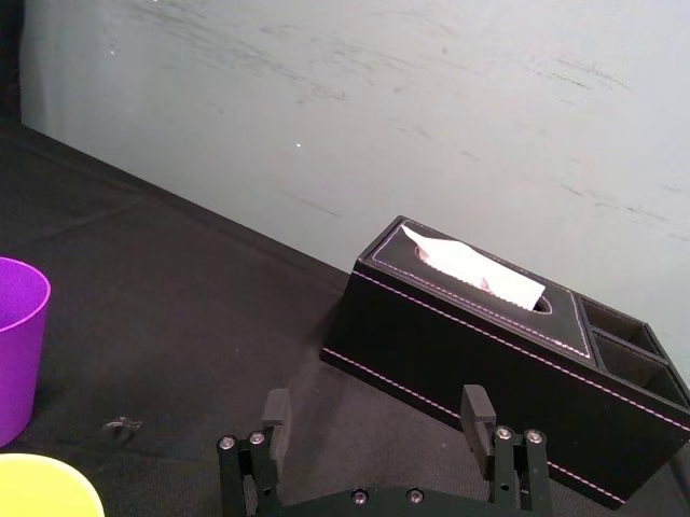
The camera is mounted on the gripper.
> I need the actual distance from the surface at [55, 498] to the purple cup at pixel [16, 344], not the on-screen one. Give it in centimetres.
7.8 centimetres
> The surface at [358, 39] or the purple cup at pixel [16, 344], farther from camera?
the surface at [358, 39]
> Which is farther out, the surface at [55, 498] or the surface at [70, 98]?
the surface at [70, 98]
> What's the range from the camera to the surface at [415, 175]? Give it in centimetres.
67.0 centimetres
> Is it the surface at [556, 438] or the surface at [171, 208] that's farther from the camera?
the surface at [171, 208]
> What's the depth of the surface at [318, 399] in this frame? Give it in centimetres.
30.5 centimetres
